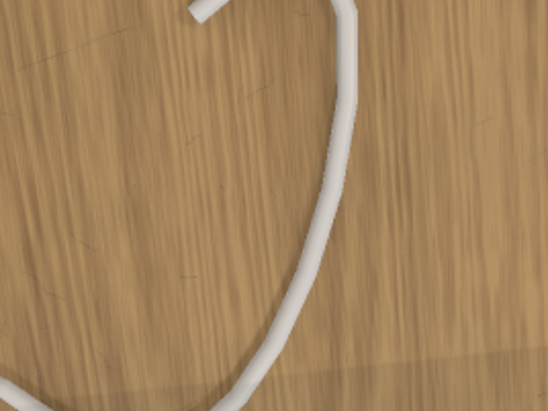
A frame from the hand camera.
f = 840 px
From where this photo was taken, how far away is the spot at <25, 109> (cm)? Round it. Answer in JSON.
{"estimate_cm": 21}
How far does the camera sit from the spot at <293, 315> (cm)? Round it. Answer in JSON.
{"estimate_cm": 22}
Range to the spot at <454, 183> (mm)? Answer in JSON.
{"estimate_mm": 219}
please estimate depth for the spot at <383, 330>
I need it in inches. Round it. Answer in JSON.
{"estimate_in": 9}
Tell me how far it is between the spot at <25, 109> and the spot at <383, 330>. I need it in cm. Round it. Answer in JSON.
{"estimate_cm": 11}
